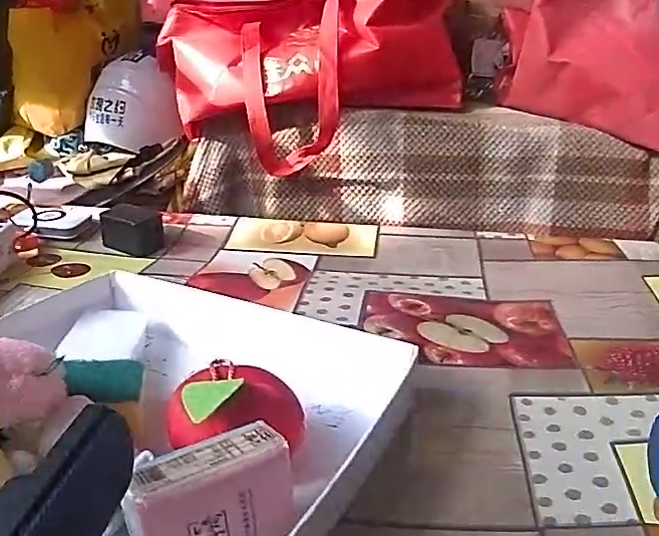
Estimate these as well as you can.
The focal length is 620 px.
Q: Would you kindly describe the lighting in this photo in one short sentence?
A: Bright light falls across the scene, leaving some areas washed out and others in shadow.
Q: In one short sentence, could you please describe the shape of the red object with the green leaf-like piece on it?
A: It is rounded, much like an apple.
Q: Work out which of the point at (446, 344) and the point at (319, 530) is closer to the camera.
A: The point at (319, 530).
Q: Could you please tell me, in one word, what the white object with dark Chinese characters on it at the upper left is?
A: Helmet
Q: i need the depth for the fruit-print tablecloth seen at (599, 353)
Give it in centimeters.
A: Approx. 43 cm.
